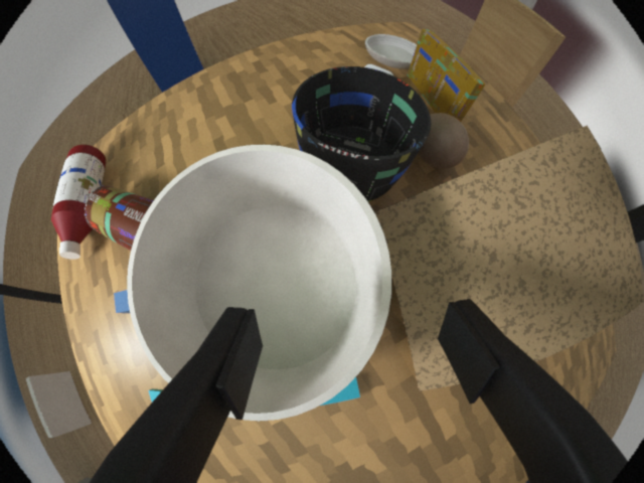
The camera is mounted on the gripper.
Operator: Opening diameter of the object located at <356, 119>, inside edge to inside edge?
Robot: About 10 cm.
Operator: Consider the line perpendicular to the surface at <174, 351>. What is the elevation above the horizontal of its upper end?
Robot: About 0 degrees.
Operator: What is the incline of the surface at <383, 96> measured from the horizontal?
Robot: About 88 degrees.
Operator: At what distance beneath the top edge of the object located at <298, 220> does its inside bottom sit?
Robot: About 8 cm.
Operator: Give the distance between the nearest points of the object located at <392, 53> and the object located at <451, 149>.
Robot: About 13 cm.
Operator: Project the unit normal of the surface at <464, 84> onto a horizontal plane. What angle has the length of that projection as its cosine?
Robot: About 0 degrees.
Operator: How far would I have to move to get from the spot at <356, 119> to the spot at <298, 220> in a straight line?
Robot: About 12 cm.
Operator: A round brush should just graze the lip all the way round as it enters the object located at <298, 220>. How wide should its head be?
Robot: About 14 cm.
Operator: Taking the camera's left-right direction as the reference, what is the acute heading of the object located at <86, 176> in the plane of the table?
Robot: About 77 degrees.
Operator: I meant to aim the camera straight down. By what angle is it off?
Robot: About 15 degrees.
